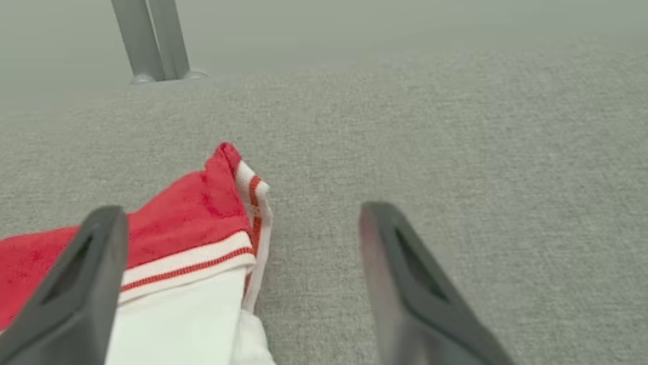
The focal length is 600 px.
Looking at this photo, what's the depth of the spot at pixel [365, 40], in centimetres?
69.1 cm
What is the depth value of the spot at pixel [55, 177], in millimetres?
305 mm
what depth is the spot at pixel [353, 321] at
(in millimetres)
217 mm
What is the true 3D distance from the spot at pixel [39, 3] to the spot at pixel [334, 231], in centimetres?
57.5 cm
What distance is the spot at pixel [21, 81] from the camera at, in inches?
28.2 in
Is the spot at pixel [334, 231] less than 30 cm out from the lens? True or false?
true
